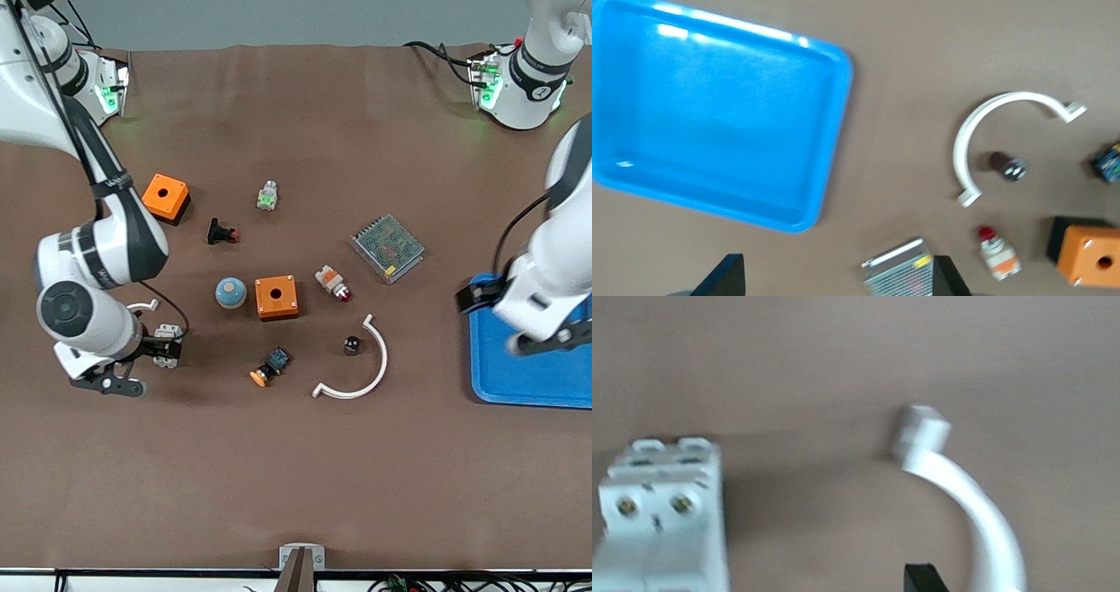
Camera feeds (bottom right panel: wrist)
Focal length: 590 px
Moving straight along its axis, the tool tip reaches the level of the circuit breaker located at column 656, row 572 after 0.3 in.
I need to move sideways to line up with the circuit breaker located at column 656, row 572, and the move is 0.9 in left.
